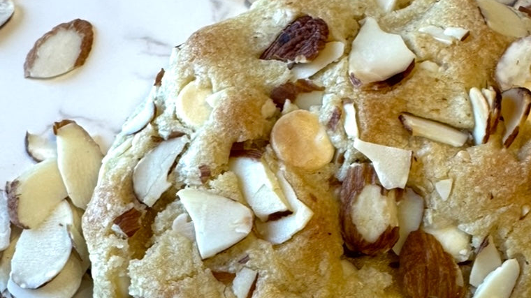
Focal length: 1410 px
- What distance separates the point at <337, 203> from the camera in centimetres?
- Around 22.6 cm
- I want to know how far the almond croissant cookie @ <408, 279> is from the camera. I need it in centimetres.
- Around 22.4 cm
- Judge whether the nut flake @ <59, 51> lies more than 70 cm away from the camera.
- No
